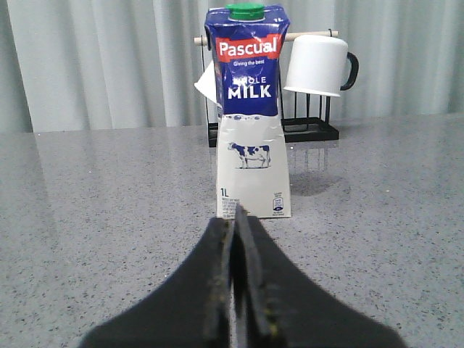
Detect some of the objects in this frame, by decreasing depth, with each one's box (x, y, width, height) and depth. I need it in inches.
- black metal rack: [201, 45, 138, 102]; 26.9 in
- white mug: [194, 61, 23, 43]; 22.1 in
- white mug: [284, 35, 75, 61]; 21.6 in
- milk carton: [205, 3, 86, 215]; 11.7 in

